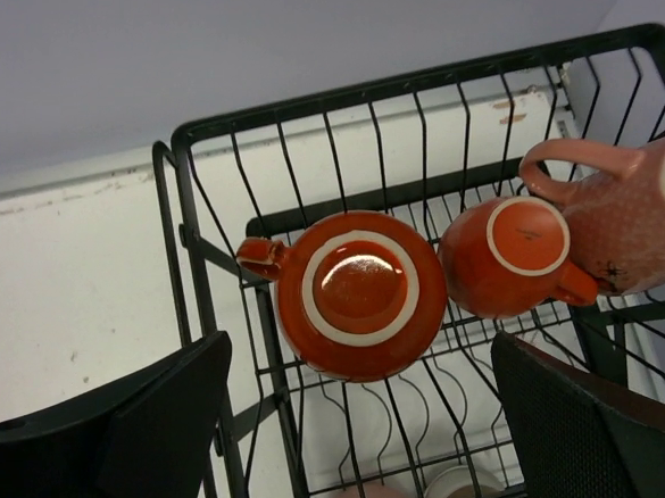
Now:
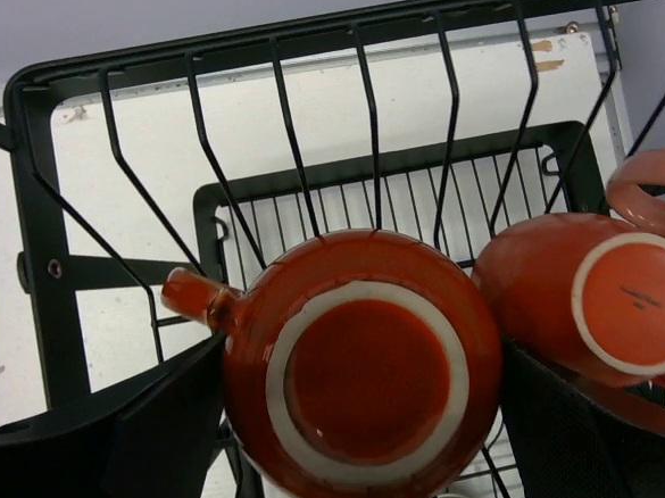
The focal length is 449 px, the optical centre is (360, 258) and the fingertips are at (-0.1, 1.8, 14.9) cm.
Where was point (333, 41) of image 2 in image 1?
[354, 99]
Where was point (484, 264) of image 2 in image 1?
[443, 238]
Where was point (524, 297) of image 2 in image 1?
[464, 249]
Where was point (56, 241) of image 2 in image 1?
[194, 225]
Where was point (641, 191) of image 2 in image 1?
[541, 173]
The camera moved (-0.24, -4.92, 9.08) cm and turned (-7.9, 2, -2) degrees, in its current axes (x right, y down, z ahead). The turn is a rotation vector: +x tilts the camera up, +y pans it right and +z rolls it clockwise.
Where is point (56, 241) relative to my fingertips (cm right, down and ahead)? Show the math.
In image 1: (194, 225)
Lens distortion: small
With the camera's turn undone = (194, 225) rotated by (7.9, -2, 2) degrees = (175, 154)
Disparity in x = 175 - 56 = 119 px
Pixels from centre = 175 - 360 = -185 px
Depth = (focal length * move right - pixels from centre * move ahead) / disparity = (449 * (-0.24) - (-185) * 9.08) / 119 = (-107.76 - (-1679.8)) / 119 = 1572.04 / 119 = 13.2 cm
Right of the camera ≈ -9.1 cm
Down from the camera ≈ -0.5 cm
Offset = (right, down, depth) - fingertips = (-9.1, -0.5, 13.2) - (-0.1, 1.8, 14.9) = (-9.0, -2.3, -1.7) cm
Would closing now pinch that exact spot? no
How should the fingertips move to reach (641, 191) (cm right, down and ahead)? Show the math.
In image 1: (541, 173)
Lens distortion: small
With the camera's turn undone = (541, 173) rotated by (7.9, -2, 2) degrees = (533, 115)
Disparity in x = 533 - 641 = -108 px
Pixels from centre = 533 - 360 = 173 px
Depth = (focal length * move right - pixels from centre * move ahead) / disparity = (449 * (-0.24) - 173 * 9.08) / (-108) = (-107.76 - 1570.84) / (-108) = -1678.6 / (-108) = 15.5 cm
Right of the camera ≈ 9.8 cm
Down from the camera ≈ -2.4 cm
Offset = (right, down, depth) - fingertips = (9.8, -2.4, 15.5) - (-0.1, 1.8, 14.9) = (9.9, -4.2, 0.6) cm
Would closing now pinch that exact spot? no
